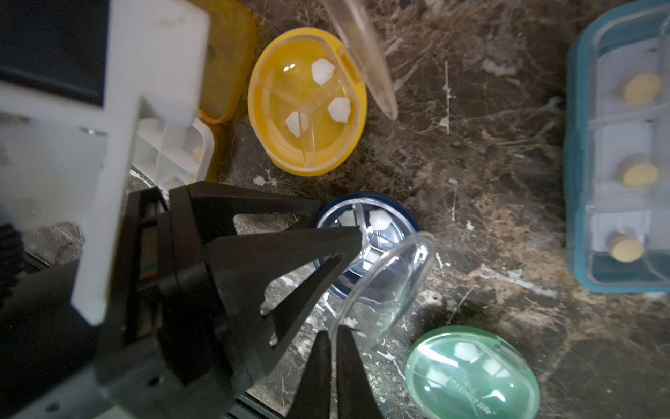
Right or left: which way to slide the gripper toward the shut green pillbox at (471, 369)?
1) left
2) right
2)
left or right to line up w/ the navy round pillbox at (399, 218)?
1) left
2) right
2)
How much further along its pointing direction must the tool tip go to reach the level of the shut green pillbox at (471, 369)?
1) 57 mm
2) 33 mm
3) 98 mm
2)
Give the vertical distance between the gripper's pointing direction and the navy round pillbox at (399, 218) in the hand-mounted camera view.
1) 22 mm up
2) 22 mm down
1)
